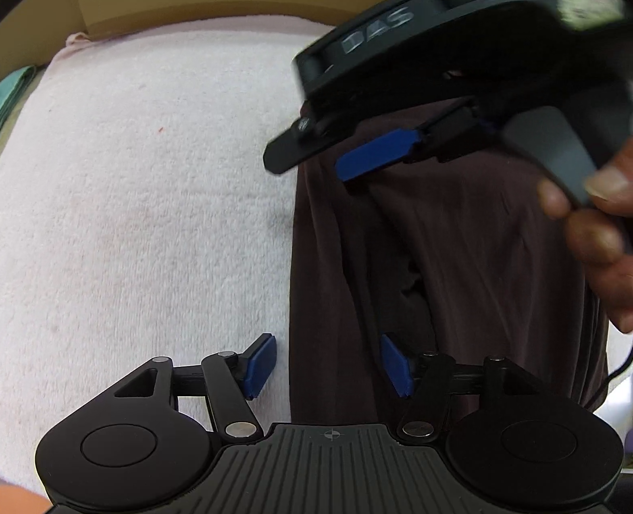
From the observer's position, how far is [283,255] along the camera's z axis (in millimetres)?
194

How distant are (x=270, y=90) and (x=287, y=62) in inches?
2.11

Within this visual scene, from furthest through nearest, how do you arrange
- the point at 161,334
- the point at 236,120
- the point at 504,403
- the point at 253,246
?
the point at 236,120 → the point at 253,246 → the point at 161,334 → the point at 504,403

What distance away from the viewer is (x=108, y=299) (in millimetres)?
166

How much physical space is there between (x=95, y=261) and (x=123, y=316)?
4.9 centimetres

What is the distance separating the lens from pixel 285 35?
0.956 feet

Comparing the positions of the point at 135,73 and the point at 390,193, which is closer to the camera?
the point at 390,193

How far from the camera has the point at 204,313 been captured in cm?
17.3

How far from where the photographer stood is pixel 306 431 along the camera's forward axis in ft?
0.196

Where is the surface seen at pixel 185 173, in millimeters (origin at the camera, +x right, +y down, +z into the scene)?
(-100, -64, 209)

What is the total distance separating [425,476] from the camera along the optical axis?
0.143 feet

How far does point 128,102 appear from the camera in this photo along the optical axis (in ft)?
0.735

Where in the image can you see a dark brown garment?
[479, 258]

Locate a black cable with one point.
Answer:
(628, 359)

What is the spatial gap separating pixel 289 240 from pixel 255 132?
104 millimetres

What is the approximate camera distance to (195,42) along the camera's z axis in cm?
27.1

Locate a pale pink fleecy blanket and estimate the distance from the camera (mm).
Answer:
[136,218], 190 mm

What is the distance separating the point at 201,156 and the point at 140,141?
0.063 metres

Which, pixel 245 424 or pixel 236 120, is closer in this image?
pixel 245 424

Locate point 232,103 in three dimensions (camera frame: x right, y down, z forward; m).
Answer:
(-0.077, -0.141, 0.243)
